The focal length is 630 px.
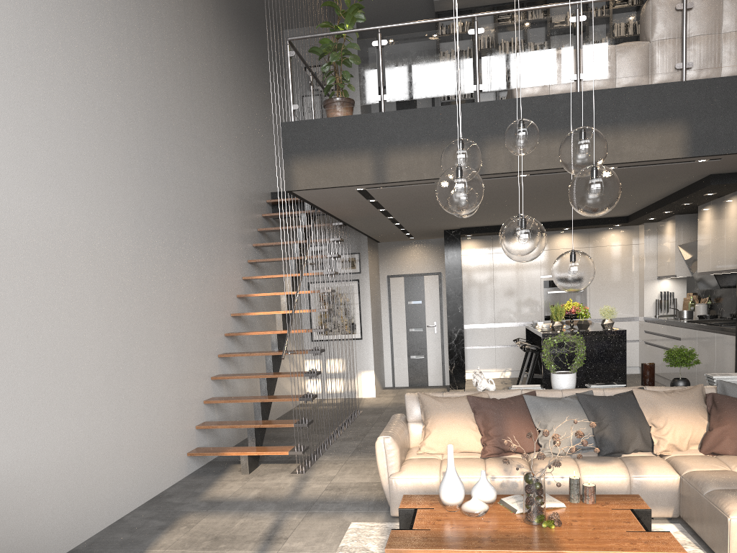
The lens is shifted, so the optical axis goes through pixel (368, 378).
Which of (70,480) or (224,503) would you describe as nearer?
(70,480)

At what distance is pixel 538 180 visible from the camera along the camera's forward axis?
5.88 meters

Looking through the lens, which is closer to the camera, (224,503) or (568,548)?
(568,548)

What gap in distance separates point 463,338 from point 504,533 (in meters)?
6.87

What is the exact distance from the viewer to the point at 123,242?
521 centimetres

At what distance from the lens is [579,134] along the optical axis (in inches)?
124

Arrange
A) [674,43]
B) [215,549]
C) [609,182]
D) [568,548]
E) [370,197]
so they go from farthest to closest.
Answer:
[370,197] → [674,43] → [215,549] → [568,548] → [609,182]

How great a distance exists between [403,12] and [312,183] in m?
5.61

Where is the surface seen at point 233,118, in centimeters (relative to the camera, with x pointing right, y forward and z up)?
(-166, 776, 321)

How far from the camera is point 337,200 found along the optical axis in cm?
642

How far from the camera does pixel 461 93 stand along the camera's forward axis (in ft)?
17.9

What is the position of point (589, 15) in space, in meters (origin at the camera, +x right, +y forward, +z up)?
(1.83, 5.22, 3.01)

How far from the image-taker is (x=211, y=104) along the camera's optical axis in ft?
23.3

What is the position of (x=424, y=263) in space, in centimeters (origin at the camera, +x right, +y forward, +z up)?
(100, 1133, 208)

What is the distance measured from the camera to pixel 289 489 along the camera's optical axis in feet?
18.2

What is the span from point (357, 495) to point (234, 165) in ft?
15.1

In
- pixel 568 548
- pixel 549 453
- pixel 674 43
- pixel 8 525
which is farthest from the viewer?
pixel 674 43

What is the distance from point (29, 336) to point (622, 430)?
4189 mm

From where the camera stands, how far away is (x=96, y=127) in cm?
489

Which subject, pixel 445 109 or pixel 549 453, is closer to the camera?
pixel 549 453

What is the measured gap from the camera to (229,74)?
7.69 m

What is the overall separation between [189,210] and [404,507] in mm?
4159

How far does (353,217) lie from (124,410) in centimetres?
389
